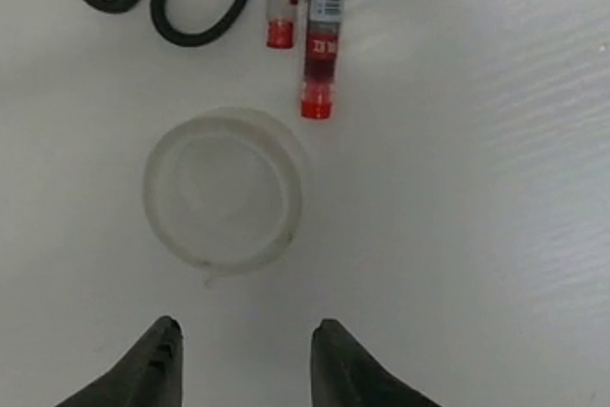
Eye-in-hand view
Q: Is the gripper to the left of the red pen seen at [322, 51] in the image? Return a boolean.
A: True
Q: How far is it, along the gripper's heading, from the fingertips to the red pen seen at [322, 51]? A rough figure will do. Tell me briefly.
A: About 9 centimeters along the axis.
